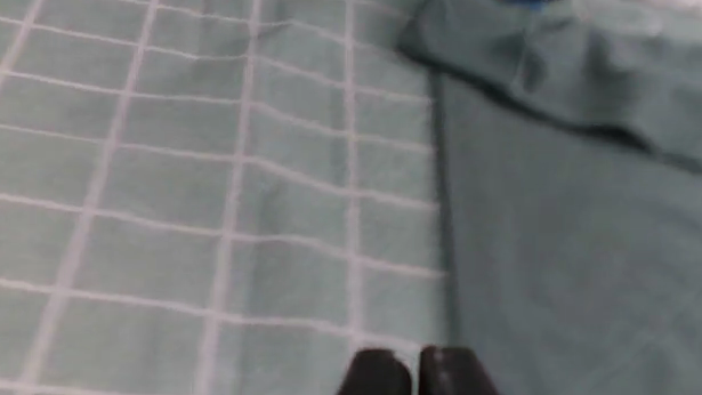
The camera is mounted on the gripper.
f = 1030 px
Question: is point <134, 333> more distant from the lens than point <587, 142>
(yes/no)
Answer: no

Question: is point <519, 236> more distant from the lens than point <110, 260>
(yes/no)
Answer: yes

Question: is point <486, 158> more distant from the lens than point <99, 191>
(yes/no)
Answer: yes

